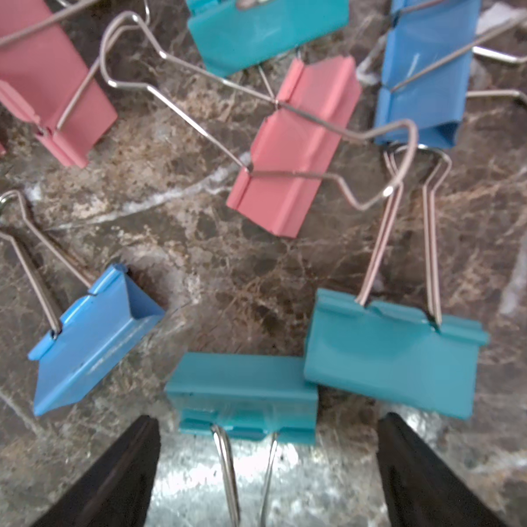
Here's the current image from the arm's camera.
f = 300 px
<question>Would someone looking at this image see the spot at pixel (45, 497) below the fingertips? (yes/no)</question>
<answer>Yes.</answer>
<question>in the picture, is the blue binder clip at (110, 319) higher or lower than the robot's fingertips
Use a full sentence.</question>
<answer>The blue binder clip at (110, 319) is higher in the picture.</answer>
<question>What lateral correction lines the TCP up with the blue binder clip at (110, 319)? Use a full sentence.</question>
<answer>The lateral shift required before the jaws line up with the blue binder clip at (110, 319) is 5.5 cm left.</answer>
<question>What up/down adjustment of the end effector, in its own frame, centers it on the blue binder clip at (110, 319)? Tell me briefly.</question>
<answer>Move the gripper 2.5 cm up.</answer>
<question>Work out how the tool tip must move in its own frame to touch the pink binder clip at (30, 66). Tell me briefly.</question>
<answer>You'd move 6.8 cm left, 9.7 cm up and 3.7 cm forward.</answer>
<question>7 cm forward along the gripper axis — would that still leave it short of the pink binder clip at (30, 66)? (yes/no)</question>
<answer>no</answer>
